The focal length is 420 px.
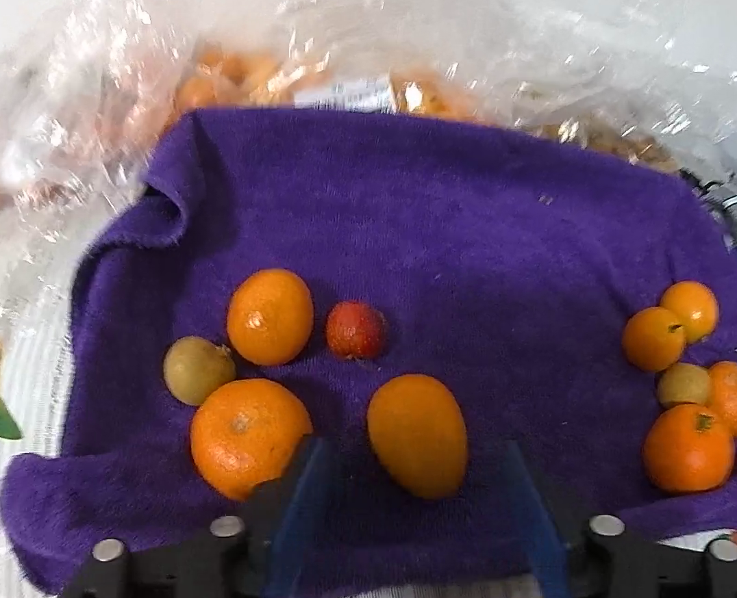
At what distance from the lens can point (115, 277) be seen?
13.7 centimetres

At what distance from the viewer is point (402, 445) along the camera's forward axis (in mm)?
121

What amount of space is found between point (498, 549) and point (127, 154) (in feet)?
0.762

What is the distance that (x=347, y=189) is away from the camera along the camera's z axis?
0.216 m

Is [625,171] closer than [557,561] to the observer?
No

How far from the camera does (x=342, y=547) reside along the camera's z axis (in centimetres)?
12.0

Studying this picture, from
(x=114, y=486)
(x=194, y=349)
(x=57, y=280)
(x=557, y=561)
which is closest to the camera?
(x=557, y=561)

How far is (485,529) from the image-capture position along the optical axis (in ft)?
0.420

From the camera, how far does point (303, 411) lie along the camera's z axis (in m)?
0.128

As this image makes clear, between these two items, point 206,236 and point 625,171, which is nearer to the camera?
point 206,236

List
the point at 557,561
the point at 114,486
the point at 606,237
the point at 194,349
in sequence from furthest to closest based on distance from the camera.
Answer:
the point at 606,237 > the point at 194,349 > the point at 114,486 > the point at 557,561

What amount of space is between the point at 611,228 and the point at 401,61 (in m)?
0.162

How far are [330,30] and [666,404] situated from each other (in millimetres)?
261

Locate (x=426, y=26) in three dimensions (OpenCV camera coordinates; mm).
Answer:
(30, -172, 222)

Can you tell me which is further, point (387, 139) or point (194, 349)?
point (387, 139)

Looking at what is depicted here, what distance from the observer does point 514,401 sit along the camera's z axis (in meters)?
0.159

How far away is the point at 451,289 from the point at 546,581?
0.447 ft

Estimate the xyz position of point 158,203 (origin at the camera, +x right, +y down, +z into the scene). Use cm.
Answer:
(-9.0, -4.2, 16.1)

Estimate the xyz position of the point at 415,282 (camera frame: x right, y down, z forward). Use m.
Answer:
(0.021, -0.007, 0.186)

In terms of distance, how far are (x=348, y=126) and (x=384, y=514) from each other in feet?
0.597

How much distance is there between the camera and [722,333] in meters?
0.177

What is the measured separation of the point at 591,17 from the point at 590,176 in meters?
0.121

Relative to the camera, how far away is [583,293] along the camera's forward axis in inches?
7.70
